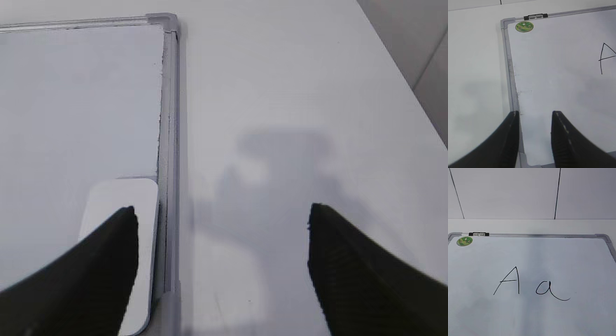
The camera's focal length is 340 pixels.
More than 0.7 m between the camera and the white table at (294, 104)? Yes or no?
no
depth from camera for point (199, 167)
approx. 0.373 m
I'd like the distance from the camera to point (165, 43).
approx. 0.491 m
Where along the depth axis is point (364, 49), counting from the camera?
approx. 0.488 m
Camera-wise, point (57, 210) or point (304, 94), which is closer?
point (57, 210)
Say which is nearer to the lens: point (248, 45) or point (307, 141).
point (307, 141)
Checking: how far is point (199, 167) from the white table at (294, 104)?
approx. 0.147 m
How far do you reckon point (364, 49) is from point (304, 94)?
approx. 0.130 m
